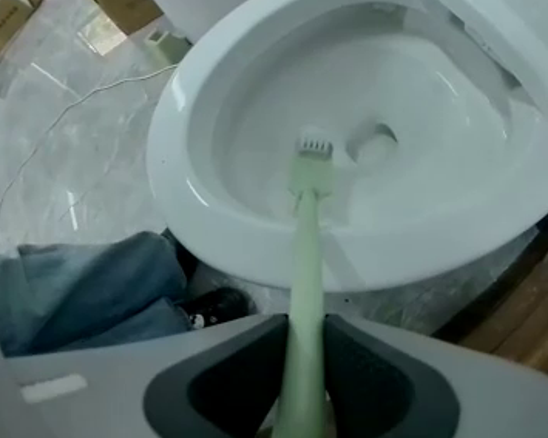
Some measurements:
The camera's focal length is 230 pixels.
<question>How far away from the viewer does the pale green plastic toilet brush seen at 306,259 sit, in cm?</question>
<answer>13 centimetres.</answer>
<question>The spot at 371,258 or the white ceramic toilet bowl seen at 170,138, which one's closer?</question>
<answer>The spot at 371,258.</answer>
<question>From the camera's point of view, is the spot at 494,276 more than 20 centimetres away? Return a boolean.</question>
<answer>True</answer>
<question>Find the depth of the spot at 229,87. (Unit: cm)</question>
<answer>23 centimetres.</answer>
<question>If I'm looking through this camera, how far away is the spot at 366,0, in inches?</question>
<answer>8 inches.</answer>
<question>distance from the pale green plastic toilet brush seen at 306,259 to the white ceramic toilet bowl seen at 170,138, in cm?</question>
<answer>17 centimetres.</answer>
